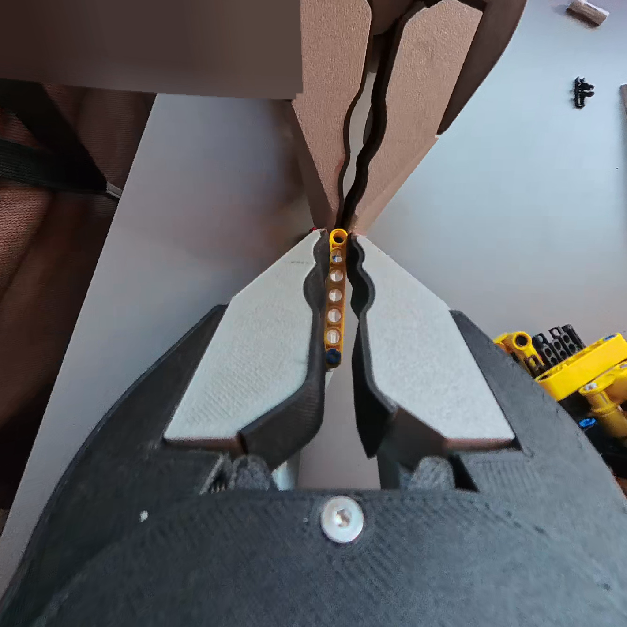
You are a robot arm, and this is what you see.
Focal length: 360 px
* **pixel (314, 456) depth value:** 157 millimetres.
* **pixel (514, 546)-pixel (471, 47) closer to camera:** Pixel (514, 546).
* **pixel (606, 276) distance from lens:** 170 millimetres.
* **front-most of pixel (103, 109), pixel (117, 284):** Pixel (117, 284).
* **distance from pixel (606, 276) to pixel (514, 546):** 181 millimetres.
